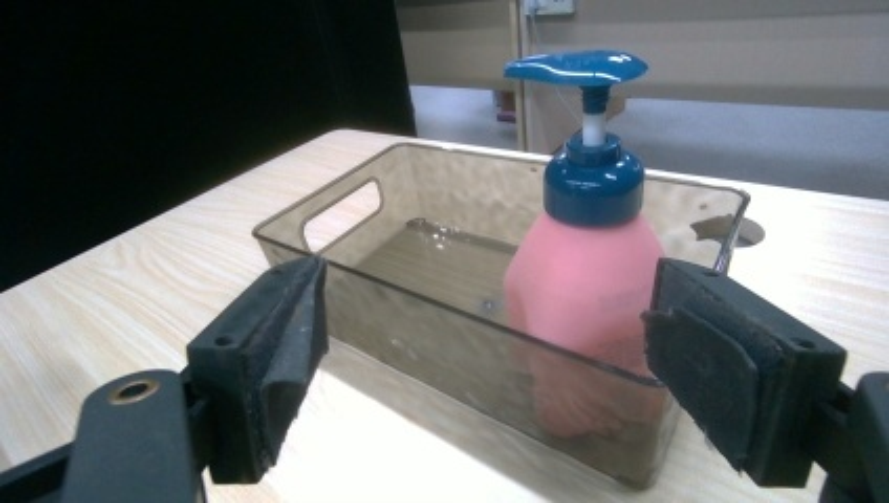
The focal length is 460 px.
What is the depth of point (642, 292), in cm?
17.5
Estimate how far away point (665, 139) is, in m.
2.002
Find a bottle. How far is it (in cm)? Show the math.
Location: (579, 281)
Opposite edges: (581, 433), (584, 51)
Span in pixels = sqrt((584 - 581)^2 + (433 - 51)^2) = 382 px
Real span ≈ 15.5 cm
Distance = focal length * real span / span in pixels = 460 * 15.5 / 382 = 18.7 cm
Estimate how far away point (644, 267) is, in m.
0.175
